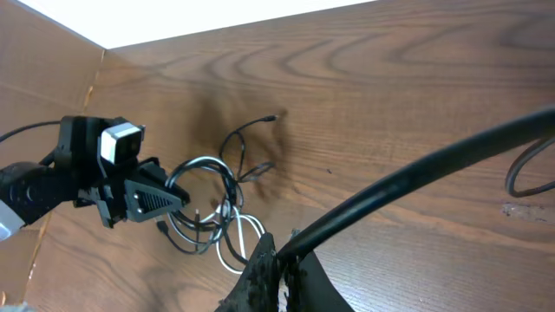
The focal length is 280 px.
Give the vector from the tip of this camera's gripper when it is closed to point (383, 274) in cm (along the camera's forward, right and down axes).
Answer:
(26.8, 14.1, 12.0)

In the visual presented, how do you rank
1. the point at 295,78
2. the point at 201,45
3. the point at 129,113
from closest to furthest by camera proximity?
the point at 295,78 → the point at 201,45 → the point at 129,113

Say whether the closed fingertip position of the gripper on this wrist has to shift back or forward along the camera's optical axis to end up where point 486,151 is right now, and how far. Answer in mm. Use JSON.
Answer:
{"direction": "back", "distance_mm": 35}

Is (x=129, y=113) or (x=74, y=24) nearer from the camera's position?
(x=129, y=113)

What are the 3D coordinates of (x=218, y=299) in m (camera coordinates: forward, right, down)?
(0.481, -0.098, 0.249)

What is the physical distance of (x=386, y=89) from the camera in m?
0.417

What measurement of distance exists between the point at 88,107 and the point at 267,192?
0.742m

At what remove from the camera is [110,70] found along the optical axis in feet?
2.864

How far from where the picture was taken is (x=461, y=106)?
361 mm

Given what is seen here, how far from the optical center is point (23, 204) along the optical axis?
1.063 feet

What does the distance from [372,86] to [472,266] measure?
26.9 cm

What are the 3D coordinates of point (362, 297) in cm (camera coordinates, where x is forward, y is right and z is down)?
(36.9, 11.5, 18.9)

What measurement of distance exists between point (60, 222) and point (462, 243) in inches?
38.76

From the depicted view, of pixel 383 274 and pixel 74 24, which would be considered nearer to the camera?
pixel 383 274

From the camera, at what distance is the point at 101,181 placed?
0.352 meters

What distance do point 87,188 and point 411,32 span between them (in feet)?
1.686

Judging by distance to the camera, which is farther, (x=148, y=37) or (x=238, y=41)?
(x=148, y=37)

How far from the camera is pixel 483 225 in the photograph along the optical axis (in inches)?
12.66

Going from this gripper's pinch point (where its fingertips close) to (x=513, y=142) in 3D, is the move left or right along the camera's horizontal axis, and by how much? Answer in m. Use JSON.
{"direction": "right", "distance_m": 0.050}

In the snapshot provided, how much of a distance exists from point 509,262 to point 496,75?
222 millimetres

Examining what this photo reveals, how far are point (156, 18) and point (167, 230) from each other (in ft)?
1.645

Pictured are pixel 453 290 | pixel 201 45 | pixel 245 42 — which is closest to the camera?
pixel 453 290

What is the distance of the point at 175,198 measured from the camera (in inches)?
13.73

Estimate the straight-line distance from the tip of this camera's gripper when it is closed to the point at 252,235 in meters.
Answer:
0.396

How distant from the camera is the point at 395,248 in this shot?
362 millimetres

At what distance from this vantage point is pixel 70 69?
0.853 meters

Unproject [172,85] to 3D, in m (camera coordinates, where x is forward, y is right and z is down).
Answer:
(0.690, -0.253, -0.171)
